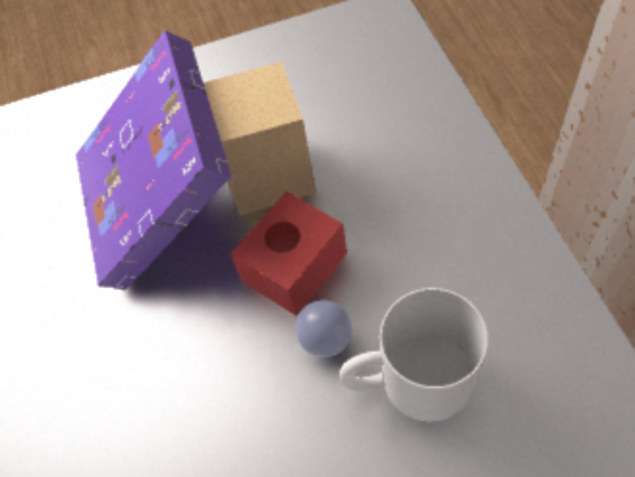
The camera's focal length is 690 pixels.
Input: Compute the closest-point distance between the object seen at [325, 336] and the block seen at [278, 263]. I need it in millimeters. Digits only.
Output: 10
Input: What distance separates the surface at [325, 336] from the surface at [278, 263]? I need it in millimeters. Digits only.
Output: 67
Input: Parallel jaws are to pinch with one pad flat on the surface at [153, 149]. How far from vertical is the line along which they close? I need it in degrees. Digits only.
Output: 43
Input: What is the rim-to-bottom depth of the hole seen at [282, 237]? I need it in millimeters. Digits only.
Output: 18
